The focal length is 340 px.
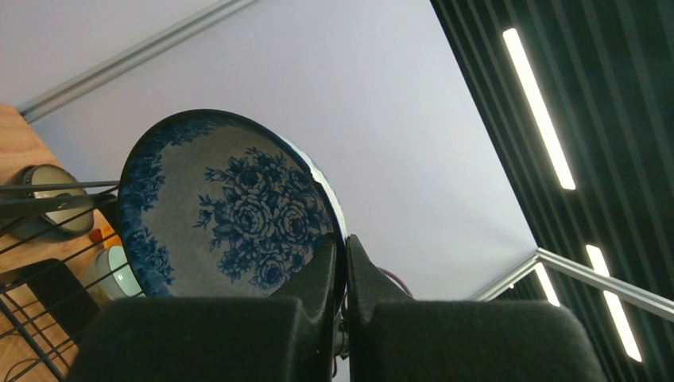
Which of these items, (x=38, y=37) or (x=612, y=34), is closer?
(x=38, y=37)

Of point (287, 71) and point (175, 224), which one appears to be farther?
point (287, 71)

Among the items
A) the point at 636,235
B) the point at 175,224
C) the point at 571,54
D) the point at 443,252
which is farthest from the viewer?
the point at 636,235

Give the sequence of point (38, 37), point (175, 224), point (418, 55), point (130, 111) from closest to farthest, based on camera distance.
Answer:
1. point (175, 224)
2. point (38, 37)
3. point (130, 111)
4. point (418, 55)

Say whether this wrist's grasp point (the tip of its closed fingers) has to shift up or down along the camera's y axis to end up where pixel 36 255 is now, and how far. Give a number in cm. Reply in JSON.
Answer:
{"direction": "down", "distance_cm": 7.1}

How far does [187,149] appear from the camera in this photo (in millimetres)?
167

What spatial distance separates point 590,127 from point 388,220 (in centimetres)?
150.6

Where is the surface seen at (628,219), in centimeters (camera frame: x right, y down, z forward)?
(156.9, 13.6, 186.4)

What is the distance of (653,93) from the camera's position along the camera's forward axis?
1.47 meters

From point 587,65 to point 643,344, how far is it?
2.10 m

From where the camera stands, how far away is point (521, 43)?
1760mm

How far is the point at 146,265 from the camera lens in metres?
0.18

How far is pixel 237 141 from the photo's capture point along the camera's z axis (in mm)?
164

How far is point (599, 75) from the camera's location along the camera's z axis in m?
1.61

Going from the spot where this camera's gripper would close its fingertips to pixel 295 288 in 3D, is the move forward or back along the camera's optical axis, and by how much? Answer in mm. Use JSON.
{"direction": "back", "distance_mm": 66}

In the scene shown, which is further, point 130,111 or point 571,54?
point 571,54

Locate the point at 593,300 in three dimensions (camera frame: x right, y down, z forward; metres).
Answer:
(1.943, 0.822, 2.632)

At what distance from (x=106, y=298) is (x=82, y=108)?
18.32 inches

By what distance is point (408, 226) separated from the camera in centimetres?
94.4

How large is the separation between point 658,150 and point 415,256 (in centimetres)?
143.4

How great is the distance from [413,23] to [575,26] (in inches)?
48.10

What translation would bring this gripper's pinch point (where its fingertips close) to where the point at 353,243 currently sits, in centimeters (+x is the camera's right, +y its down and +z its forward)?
(0.4, -0.1, -2.6)

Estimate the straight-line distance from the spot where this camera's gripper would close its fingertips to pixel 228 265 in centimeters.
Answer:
7.4

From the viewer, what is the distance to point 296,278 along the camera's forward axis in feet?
0.29

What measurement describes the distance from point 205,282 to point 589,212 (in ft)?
8.03

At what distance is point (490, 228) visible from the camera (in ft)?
3.28

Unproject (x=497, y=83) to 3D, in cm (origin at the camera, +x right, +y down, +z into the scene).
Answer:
(96.2, -69.0, 213.0)
